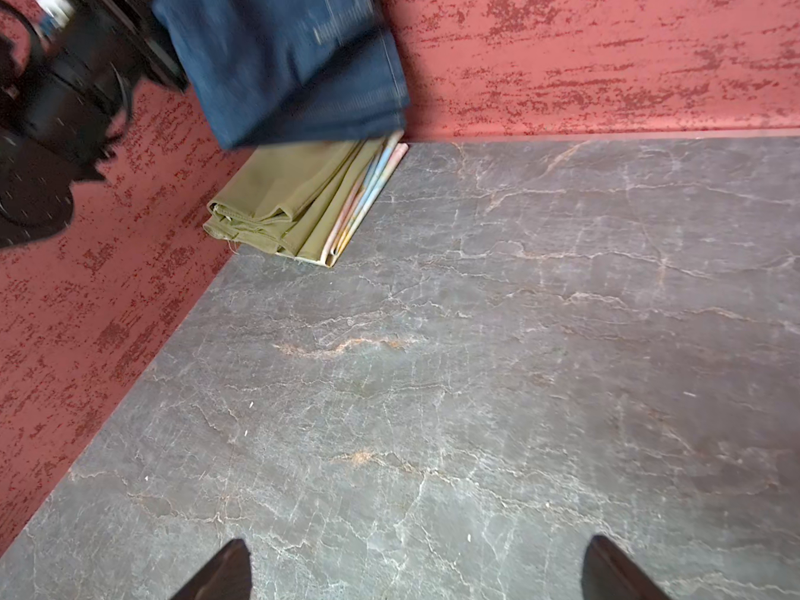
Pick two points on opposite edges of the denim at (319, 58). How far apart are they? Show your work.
Actual span ≈ 20.7 cm
Edges: (185, 68), (397, 53)
Span in the image = √((397 − 185)² + (68 − 53)²) = 213 px
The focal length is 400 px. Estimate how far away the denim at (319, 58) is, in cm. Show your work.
Distance = focal length × actual span ÷ span in the image = 400 × 20.7 ÷ 213 = 38.9 cm
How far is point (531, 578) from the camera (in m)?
0.235
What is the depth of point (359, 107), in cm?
44.3
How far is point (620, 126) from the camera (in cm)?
38.6
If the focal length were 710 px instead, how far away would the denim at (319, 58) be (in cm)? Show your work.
Distance = focal length × actual span ÷ span in the image = 710 × 20.7 ÷ 213 = 69.0 cm
